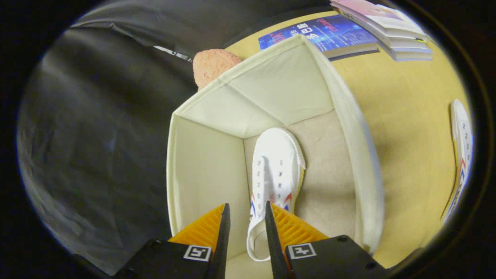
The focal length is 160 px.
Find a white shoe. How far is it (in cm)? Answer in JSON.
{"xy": [276, 169], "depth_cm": 22.3}
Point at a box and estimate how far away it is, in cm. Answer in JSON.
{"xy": [207, 169], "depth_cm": 20.4}
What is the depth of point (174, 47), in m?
0.512
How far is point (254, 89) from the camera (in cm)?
15.5
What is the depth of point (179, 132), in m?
0.181
